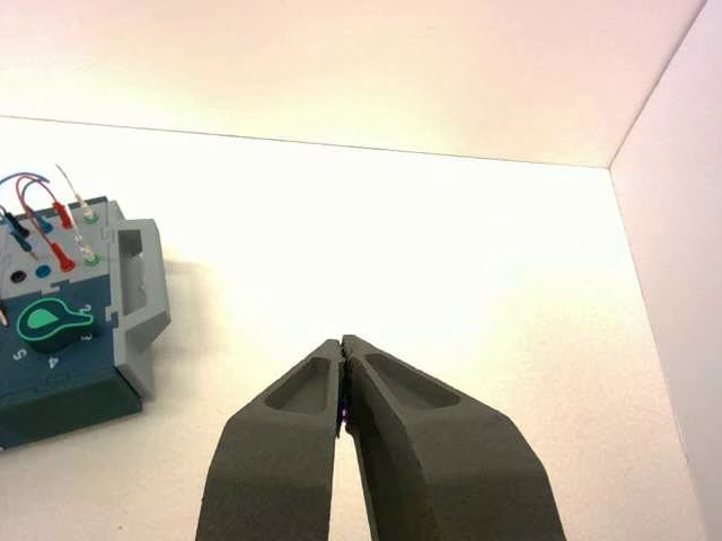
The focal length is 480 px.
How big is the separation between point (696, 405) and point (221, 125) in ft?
1.997

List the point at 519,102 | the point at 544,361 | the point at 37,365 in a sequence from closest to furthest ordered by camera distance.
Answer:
the point at 37,365, the point at 544,361, the point at 519,102

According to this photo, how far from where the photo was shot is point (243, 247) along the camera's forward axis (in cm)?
53.8

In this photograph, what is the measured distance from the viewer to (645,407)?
47.7 cm

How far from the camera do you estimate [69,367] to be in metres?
0.365

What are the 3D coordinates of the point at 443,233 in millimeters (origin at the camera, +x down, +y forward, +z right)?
(-43, 575, 95)

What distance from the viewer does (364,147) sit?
0.638m

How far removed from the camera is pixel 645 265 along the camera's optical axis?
1.821 feet

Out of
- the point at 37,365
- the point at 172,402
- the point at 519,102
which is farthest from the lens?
the point at 519,102

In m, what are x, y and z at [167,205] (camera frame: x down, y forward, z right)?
(-0.080, 0.571, -0.239)

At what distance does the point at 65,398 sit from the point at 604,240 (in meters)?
0.583

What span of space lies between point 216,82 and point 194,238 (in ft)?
0.667

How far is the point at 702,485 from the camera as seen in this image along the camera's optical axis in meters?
0.437

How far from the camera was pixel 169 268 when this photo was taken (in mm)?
517

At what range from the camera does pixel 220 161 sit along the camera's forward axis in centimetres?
62.5

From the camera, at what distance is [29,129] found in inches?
25.57

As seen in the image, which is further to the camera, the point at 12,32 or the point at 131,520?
the point at 12,32

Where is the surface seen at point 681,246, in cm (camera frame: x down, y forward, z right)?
(-2.4, 50.4, 31.4)

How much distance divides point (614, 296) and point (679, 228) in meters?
0.091

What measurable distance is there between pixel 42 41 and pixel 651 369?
2.619 ft

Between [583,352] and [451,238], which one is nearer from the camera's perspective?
[583,352]

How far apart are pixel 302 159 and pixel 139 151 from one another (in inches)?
8.92

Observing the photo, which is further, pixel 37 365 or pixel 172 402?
pixel 172 402
